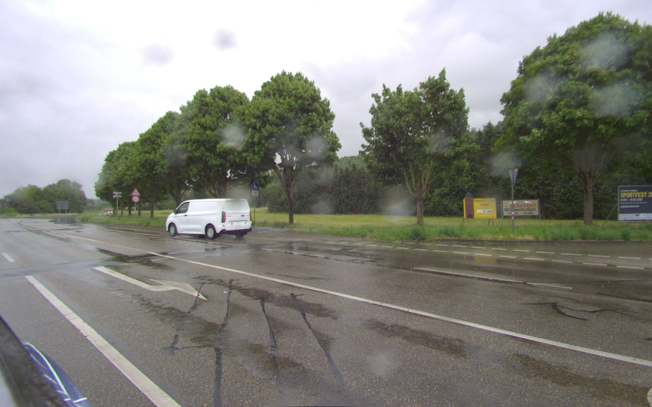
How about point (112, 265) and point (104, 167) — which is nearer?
point (112, 265)

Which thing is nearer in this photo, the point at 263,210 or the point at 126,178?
the point at 263,210

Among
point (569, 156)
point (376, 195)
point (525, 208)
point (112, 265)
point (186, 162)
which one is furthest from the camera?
point (376, 195)

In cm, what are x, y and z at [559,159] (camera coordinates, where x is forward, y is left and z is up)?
(2362, -1664, 294)

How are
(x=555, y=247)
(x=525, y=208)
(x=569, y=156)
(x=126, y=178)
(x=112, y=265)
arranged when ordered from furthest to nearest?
1. (x=126, y=178)
2. (x=525, y=208)
3. (x=569, y=156)
4. (x=555, y=247)
5. (x=112, y=265)

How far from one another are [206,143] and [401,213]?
3126 centimetres

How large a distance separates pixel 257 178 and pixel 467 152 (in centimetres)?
1742

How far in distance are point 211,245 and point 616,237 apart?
17294 mm

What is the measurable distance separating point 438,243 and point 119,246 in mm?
13122

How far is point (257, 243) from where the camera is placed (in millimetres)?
14930

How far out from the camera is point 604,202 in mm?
34564

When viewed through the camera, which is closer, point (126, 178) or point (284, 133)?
point (284, 133)

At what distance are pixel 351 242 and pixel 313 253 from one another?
6.47m

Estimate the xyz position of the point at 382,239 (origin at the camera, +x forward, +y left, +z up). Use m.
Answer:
(15.99, -2.90, -1.70)

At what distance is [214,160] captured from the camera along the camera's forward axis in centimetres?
2751

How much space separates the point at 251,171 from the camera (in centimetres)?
2936

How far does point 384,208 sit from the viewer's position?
53161 millimetres

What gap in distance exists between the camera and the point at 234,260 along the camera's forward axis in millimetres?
15190

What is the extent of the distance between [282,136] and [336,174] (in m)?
41.6

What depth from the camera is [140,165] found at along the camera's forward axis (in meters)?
35.0

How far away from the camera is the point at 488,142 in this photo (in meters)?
44.5

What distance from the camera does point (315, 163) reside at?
77.1ft

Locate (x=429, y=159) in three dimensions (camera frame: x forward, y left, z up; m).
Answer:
(20.22, -6.46, 2.51)
